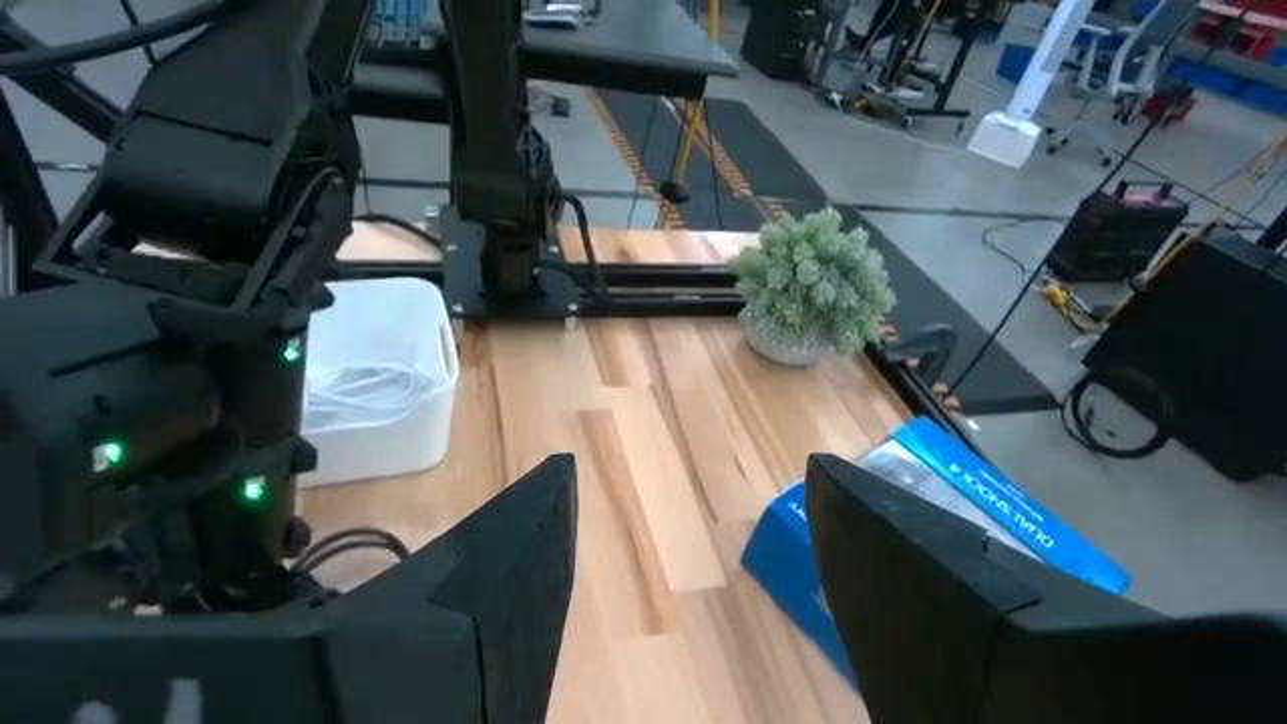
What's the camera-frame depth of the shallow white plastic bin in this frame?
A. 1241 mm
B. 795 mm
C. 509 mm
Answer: C. 509 mm
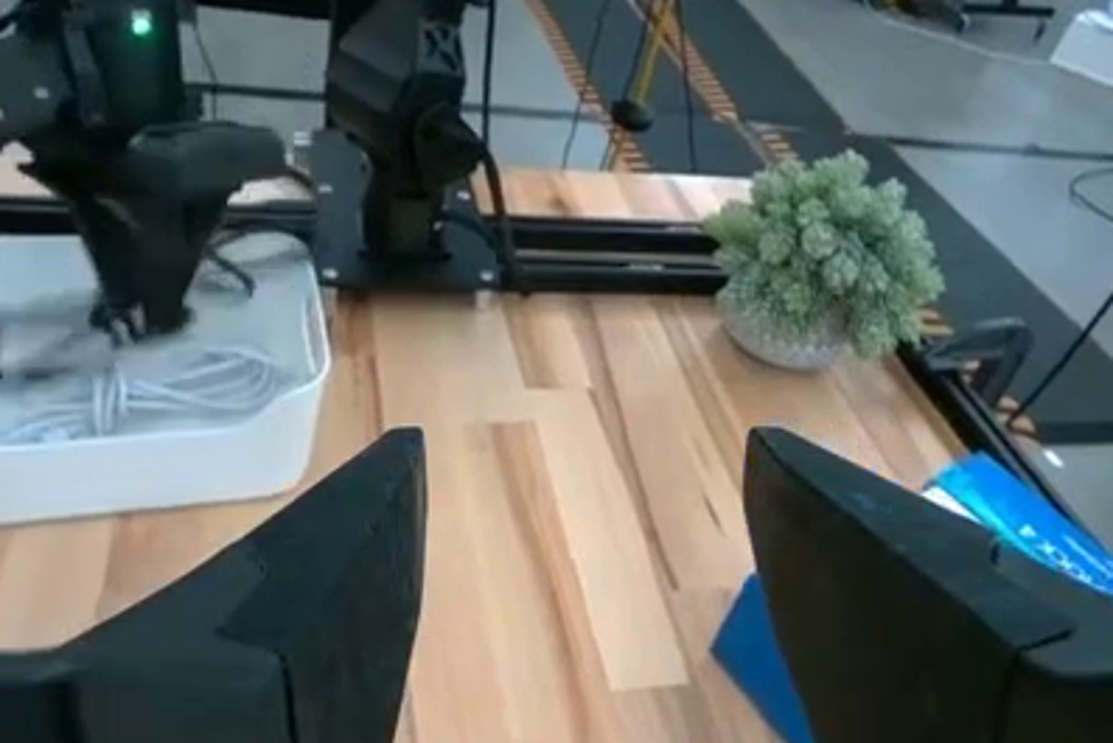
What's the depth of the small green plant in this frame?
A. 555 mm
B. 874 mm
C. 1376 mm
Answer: A. 555 mm
